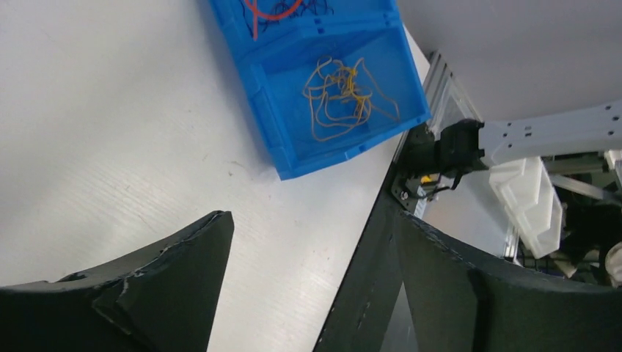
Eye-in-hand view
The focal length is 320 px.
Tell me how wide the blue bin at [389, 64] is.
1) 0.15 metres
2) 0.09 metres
1
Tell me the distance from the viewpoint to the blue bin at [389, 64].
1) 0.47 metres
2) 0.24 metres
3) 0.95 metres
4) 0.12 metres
1
